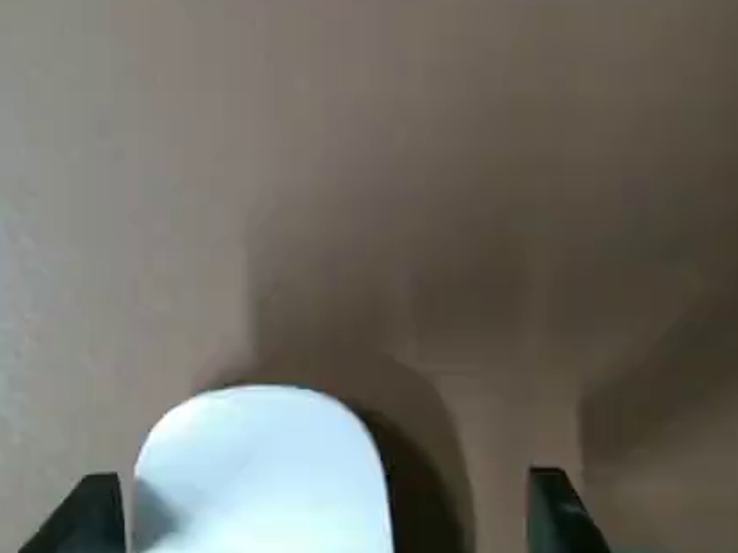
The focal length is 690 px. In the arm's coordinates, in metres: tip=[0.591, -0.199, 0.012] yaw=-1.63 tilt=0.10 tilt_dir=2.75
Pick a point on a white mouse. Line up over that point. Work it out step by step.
White mouse: pixel (262, 518)
Going straight down, the gripper lands at: (330, 477)
Offset right in the image ≈ -0.014 m
Offset up in the image ≈ -0.003 m
Image right, in the arm's axes = (cos(yaw), sin(yaw)) = (cos(-1.63), sin(-1.63)) = (-0.059, -0.998)
Image up, in the arm's axes = (-sin(yaw), cos(yaw)) = (0.998, -0.059)
Move = offset right · image right + offset up · image up = -0.014 · (-0.059, -0.998) + (-0.003) · (0.998, -0.059) = (-0.002, 0.014) m
Target = tip + move = (0.591, -0.199) + (-0.002, 0.014) = (0.589, -0.185) m
Length of the move = √((-0.002)² + 0.014²) = 0.014 m
Already lined up (within 0.02 m)? 0.014 < 0.02, so yes
